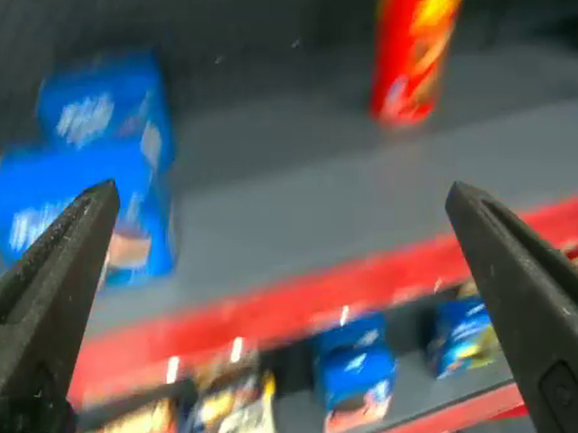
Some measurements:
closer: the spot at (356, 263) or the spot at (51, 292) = spot at (51, 292)
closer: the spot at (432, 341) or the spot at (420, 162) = spot at (420, 162)
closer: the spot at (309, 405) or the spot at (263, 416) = spot at (263, 416)
